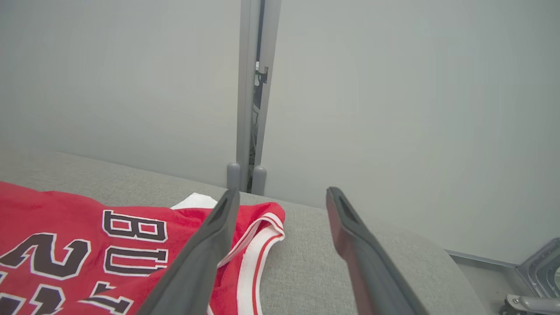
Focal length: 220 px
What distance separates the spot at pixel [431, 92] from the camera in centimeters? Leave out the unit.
44.7
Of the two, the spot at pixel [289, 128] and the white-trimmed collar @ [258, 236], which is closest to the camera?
white-trimmed collar @ [258, 236]
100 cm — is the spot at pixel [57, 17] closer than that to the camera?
Yep.
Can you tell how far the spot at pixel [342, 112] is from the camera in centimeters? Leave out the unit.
50.3
